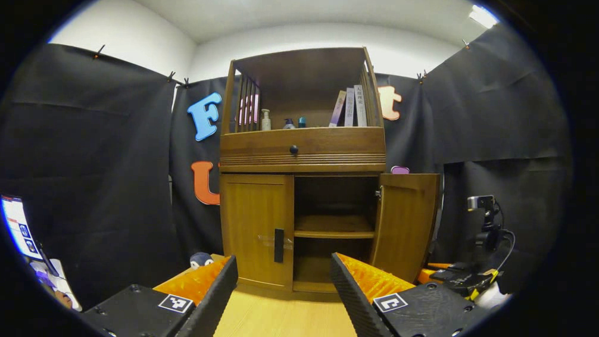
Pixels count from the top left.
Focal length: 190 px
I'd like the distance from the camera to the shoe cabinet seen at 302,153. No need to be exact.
556mm
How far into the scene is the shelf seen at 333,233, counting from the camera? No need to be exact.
554mm
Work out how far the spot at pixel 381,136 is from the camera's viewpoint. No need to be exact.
516mm
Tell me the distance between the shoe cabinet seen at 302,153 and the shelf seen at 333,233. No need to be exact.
295mm
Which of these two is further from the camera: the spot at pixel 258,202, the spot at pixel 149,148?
the spot at pixel 149,148
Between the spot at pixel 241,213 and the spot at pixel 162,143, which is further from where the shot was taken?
the spot at pixel 162,143
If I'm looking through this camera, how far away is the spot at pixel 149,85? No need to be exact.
798mm
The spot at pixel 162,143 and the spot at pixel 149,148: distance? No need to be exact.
104mm
